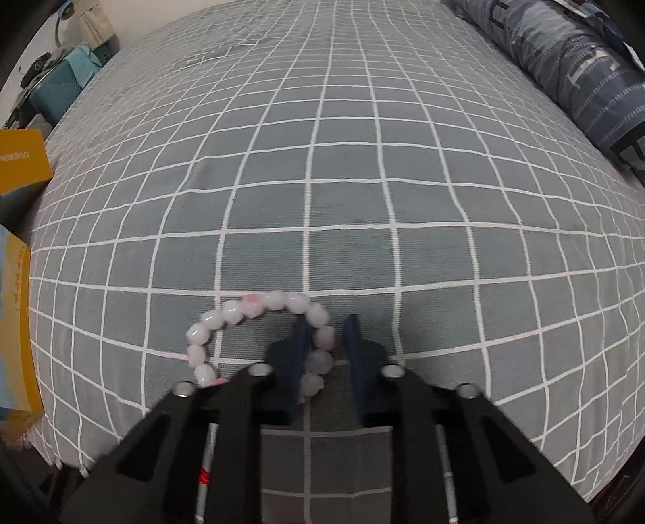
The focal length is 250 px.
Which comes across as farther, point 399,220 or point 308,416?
point 399,220

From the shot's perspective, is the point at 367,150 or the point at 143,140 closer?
the point at 367,150

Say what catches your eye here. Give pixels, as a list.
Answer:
- rolled blue patterned quilt (572, 68)
- pink-white bead bracelet (258, 322)

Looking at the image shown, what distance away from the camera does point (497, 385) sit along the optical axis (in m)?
0.103

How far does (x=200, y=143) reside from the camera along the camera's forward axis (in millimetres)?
179

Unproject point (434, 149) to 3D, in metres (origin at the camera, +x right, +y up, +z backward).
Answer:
(0.082, 0.089, -0.167)

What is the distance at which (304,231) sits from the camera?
13.9 centimetres

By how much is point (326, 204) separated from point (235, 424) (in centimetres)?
12.4

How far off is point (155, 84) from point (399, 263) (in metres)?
0.525

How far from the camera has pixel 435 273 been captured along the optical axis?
5.05 inches

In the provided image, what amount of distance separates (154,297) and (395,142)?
200 millimetres

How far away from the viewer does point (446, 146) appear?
0.557ft

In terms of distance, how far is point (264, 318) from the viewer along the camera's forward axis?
0.396 feet

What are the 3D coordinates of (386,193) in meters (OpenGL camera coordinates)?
(0.036, 0.044, -0.149)

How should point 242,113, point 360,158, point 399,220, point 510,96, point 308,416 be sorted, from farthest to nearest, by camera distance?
point 510,96 > point 242,113 > point 360,158 > point 399,220 > point 308,416

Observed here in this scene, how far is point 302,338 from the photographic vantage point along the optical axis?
9.9 centimetres

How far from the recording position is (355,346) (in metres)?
0.094

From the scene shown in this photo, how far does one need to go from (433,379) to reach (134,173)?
28.8 centimetres
